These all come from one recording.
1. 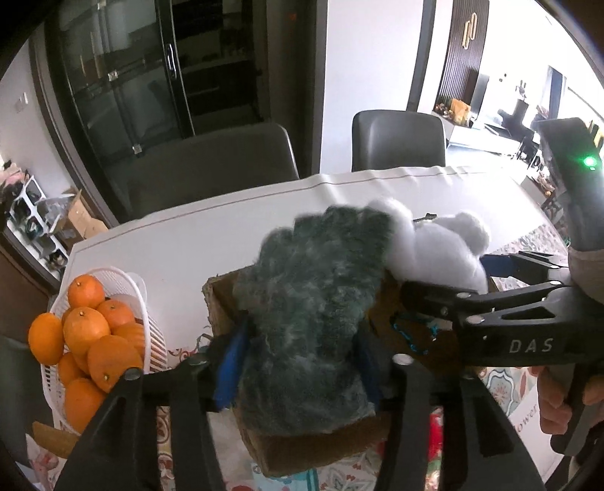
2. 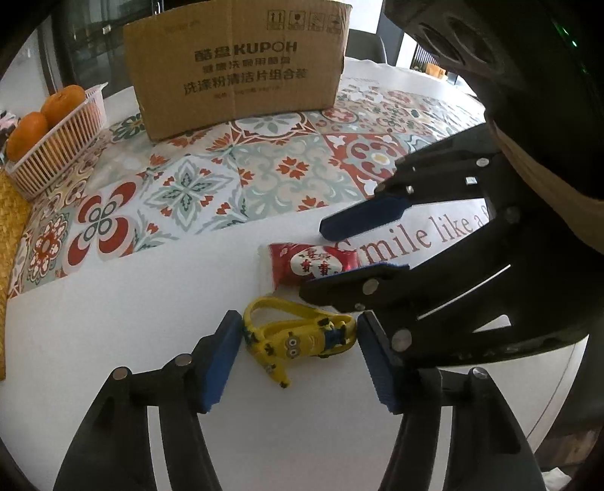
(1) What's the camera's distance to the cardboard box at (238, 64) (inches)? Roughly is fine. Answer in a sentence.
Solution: That's 7 inches.
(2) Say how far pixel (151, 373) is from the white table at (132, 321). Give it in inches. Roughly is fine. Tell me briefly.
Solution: Roughly 3 inches.
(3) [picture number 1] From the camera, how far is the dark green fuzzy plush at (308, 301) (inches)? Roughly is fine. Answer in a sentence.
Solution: Its depth is about 4 inches.
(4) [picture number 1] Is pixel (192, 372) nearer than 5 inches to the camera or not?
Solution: Yes
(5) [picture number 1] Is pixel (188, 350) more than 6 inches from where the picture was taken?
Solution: Yes
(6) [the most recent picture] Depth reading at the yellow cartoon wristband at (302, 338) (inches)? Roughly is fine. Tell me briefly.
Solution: 4 inches, roughly.
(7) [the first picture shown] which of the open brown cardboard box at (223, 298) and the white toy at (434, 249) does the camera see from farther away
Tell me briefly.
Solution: The open brown cardboard box.
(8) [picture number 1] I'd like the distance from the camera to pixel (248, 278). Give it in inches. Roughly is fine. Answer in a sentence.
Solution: The camera is 5 inches from pixel (248, 278).
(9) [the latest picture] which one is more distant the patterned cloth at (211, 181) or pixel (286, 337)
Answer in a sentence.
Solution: It's the patterned cloth at (211, 181).
